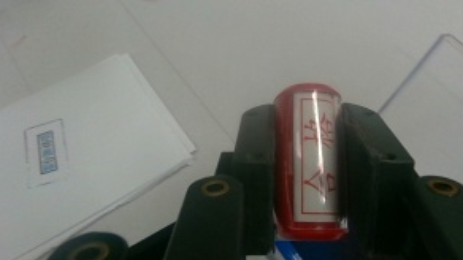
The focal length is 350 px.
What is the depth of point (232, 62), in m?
0.265
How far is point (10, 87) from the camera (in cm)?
24.5
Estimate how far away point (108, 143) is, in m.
0.226
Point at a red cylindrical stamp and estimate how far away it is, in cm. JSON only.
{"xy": [306, 103], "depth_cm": 9.4}
